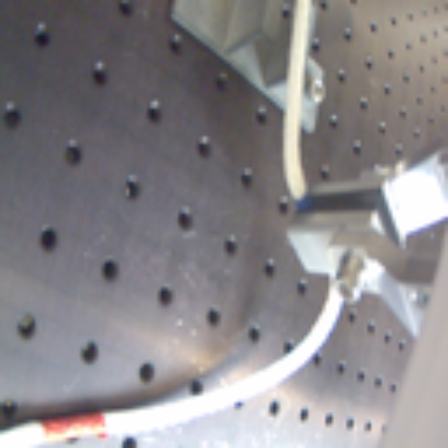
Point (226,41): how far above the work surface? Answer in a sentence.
Its height is 0.000 metres.

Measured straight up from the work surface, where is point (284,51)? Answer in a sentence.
It's 0.016 metres up.

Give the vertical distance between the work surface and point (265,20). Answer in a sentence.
It's 0.028 metres up.

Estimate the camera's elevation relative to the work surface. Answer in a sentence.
The camera is at 0.132 metres.

